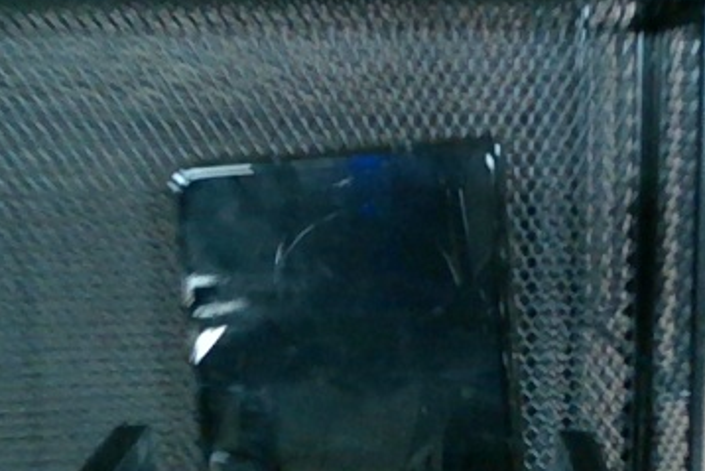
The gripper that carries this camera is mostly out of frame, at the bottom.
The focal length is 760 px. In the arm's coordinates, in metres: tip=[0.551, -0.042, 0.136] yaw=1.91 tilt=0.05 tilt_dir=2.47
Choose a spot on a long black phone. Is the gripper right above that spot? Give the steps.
Long black phone: at (347, 353)
Where the gripper would land: (360, 453)
Offset right in the image: about -0.002 m
Offset up in the image: about 0.023 m
Image right, in the arm's axes = (cos(yaw), sin(yaw)) = (cos(1.91), sin(1.91)) = (-0.333, 0.943)
Image up, in the arm's axes = (-sin(yaw), cos(yaw)) = (-0.943, -0.333)
Move = offset right * image right + offset up * image up = -0.002 * (-0.333, 0.943) + 0.023 * (-0.943, -0.333) = (-0.021, -0.010) m
Goal = tip + move = (0.551, -0.042) + (-0.021, -0.010) = (0.530, -0.052) m
Length of the move = sqrt((-0.021)^2 + (-0.010)^2) = 0.023 m
Lined up (within 0.02 m)? 0.023 >= 0.02, so no
